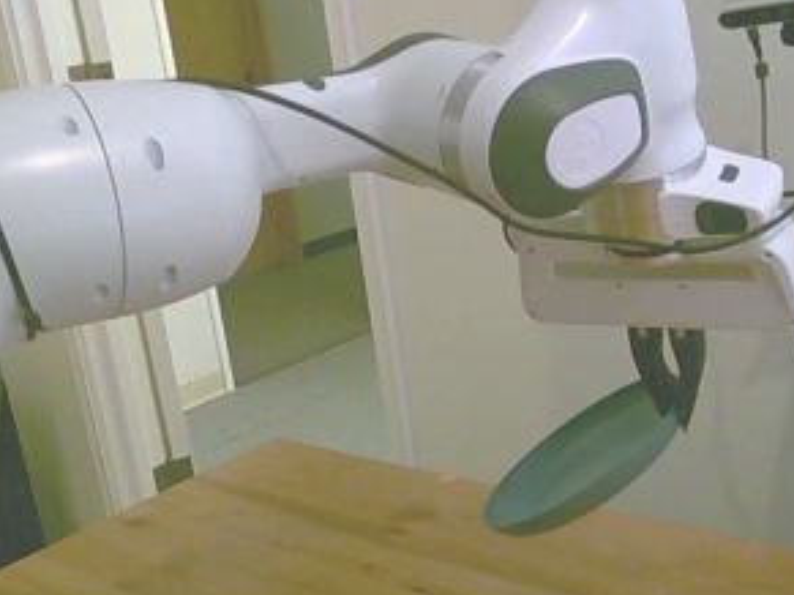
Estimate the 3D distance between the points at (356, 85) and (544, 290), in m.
0.212
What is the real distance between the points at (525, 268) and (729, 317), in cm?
14.6
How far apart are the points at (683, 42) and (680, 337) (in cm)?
21.2
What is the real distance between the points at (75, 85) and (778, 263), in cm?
42.5
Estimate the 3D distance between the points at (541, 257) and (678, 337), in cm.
11.0
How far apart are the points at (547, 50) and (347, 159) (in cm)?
14.1
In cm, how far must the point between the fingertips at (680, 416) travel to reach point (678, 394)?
3.1
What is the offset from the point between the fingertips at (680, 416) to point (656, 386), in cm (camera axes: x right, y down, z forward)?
-2.2, -2.4, -1.9
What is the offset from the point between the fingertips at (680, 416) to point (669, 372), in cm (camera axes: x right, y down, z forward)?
-1.3, -3.4, -2.3
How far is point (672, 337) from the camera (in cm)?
75.1
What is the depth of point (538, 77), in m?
0.582
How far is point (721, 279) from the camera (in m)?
0.699
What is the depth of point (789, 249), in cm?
66.7
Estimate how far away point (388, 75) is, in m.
0.659
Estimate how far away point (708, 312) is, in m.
0.717
